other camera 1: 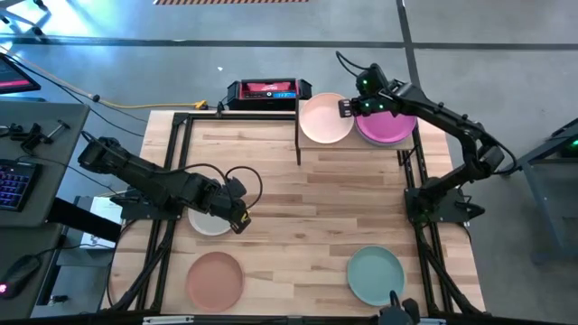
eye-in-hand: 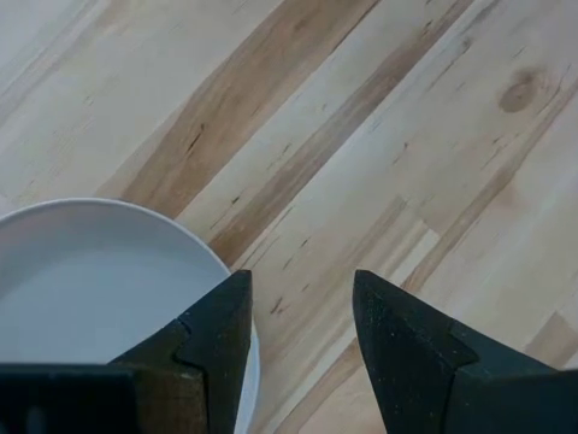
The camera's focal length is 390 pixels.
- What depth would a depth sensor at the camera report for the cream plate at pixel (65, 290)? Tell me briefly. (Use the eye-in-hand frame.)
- The depth is 8.9 inches.
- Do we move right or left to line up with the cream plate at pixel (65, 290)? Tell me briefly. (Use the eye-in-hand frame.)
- Should be left.
